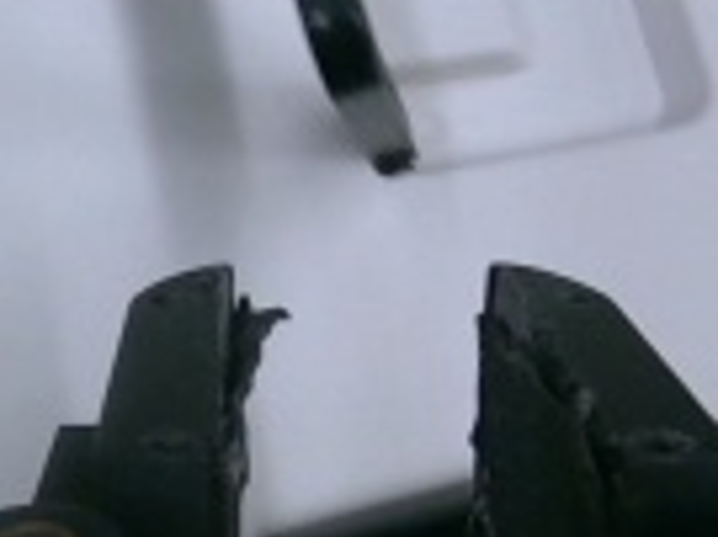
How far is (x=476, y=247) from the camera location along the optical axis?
0.563ft

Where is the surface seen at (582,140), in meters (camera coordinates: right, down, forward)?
(0.034, -0.020, 0.183)

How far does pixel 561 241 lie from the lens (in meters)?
0.176

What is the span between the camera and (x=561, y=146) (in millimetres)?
182

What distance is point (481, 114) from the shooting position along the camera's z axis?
0.590 feet

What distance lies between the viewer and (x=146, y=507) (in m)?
0.074

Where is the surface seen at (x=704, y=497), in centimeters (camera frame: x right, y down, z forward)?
(2.2, 1.4, 7.4)

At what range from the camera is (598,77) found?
18.9 cm

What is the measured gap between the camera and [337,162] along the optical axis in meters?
0.169

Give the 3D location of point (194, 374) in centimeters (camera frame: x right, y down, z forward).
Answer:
(-1.2, 0.8, 8.6)

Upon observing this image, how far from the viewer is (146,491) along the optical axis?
0.074 metres

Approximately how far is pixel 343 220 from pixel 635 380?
0.281ft

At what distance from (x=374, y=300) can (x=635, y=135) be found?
53mm

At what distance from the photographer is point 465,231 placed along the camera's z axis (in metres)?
0.172
